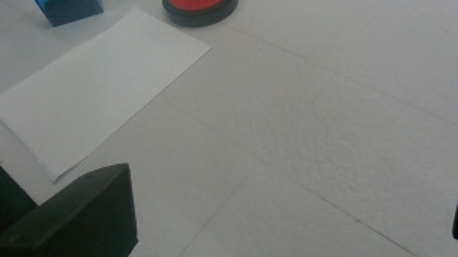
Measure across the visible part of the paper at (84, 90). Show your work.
Real span ≈ 14.8 cm
Endpoints: (24, 142), (163, 24)
Apparent span = √((163 − 24)² + (142 − 24)²) = 182 px
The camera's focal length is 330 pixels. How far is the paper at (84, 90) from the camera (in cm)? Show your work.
Distance from the camera = focal length × real span ÷ apparent span = 330 × 14.8 ÷ 182 = 26.8 cm
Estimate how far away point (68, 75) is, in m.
0.270
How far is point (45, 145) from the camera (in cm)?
23.5
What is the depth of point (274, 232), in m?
0.184
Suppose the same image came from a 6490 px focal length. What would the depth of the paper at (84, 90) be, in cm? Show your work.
Distance from the camera = focal length × real span ÷ apparent span = 6490 × 14.8 ÷ 182 = 527.8 cm
